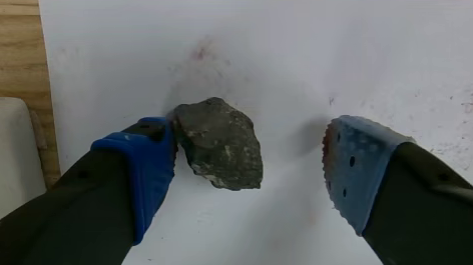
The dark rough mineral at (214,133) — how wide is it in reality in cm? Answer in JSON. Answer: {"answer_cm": 2.2}
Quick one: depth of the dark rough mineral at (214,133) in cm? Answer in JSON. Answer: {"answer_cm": 10.6}
